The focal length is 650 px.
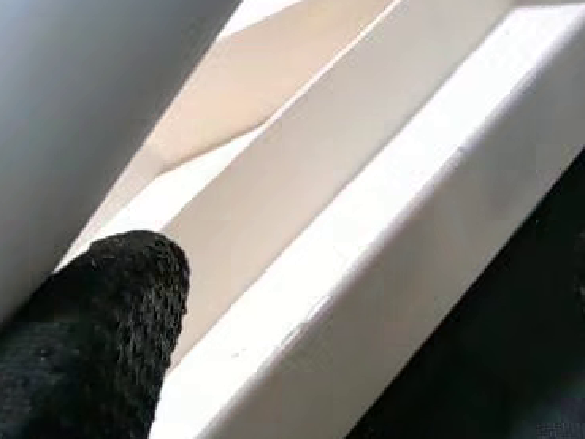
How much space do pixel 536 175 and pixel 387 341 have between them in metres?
0.049

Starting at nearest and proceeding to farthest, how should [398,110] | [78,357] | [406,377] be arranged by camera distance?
[78,357] → [406,377] → [398,110]

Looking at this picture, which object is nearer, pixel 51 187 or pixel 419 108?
pixel 51 187

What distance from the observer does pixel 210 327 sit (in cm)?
17.4

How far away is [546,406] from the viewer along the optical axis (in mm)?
122

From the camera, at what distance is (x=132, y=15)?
0.219ft

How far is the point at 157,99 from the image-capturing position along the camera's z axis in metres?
0.072

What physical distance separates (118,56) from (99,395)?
0.034 metres

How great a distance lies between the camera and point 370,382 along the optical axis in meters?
0.127

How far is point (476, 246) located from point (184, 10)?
89 mm

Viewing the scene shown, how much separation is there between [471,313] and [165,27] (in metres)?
0.103

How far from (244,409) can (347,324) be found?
23 mm

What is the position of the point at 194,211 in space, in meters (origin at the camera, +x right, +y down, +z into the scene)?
(-0.024, -0.002, 0.163)

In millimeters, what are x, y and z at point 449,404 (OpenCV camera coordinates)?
(32, 38, 132)

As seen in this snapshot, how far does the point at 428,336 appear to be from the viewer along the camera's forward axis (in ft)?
0.461

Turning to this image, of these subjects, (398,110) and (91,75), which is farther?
(398,110)

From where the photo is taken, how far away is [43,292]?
0.243ft

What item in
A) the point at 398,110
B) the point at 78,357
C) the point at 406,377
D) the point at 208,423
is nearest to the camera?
the point at 78,357

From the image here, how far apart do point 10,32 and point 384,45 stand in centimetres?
13.3

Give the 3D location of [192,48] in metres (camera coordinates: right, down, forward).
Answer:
(-0.011, -0.019, 0.070)

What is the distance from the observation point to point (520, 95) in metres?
0.122

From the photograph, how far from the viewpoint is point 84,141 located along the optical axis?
0.068m

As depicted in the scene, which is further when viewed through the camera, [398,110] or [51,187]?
[398,110]
